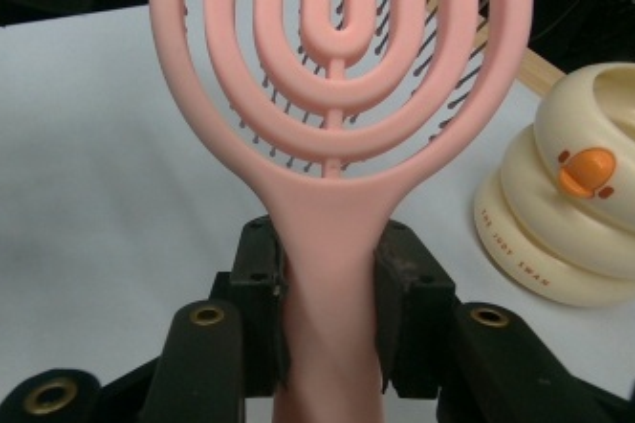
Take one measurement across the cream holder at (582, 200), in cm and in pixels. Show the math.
Physical span ≈ 12.1 cm
Edge pixels: (581, 69), (581, 305)
Apparent span = 305 − 69 = 236 px
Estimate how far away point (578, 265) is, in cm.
20.5
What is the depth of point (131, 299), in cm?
21.1
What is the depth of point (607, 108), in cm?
21.4
